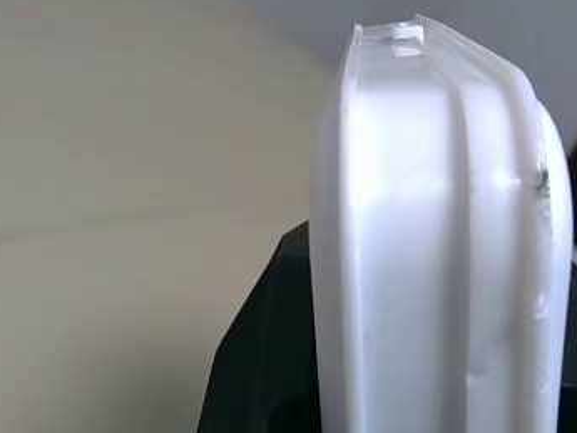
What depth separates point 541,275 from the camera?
0.227 ft

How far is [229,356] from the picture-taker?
88 millimetres

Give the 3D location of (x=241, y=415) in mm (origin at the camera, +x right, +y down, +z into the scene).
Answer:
(-5, 23, 78)

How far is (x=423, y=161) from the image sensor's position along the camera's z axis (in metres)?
0.07

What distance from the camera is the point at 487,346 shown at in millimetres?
71

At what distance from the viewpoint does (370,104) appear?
0.245 ft

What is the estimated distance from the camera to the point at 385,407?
7.4 centimetres

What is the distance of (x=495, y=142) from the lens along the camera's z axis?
0.07m

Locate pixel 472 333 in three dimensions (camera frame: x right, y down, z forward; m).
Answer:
(0.020, 0.013, 0.071)

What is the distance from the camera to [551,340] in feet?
0.23

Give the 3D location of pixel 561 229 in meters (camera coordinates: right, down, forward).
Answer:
(0.030, 0.001, 0.070)

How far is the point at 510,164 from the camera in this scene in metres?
0.07
